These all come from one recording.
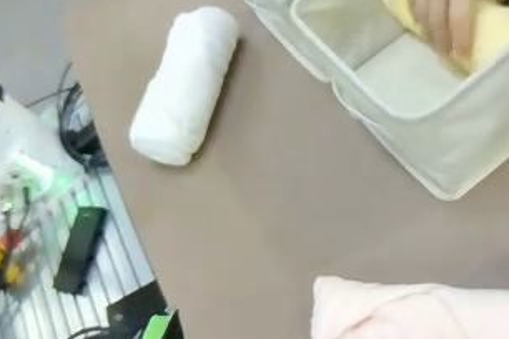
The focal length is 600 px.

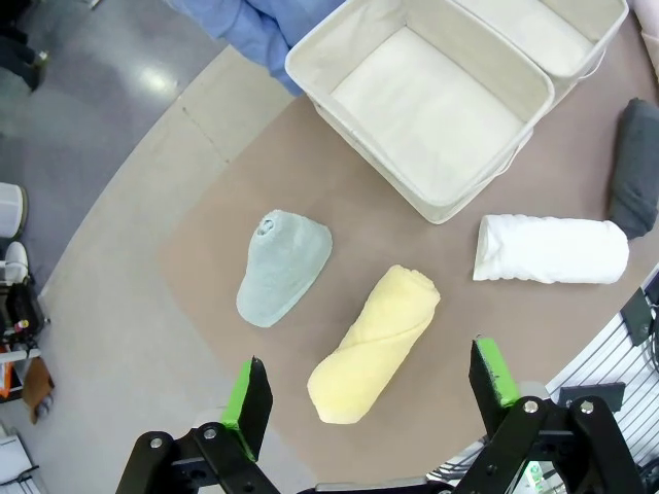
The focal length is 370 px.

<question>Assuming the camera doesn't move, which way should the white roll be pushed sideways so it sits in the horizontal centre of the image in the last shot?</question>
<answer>Left.</answer>
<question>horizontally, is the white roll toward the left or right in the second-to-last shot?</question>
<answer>Left.</answer>
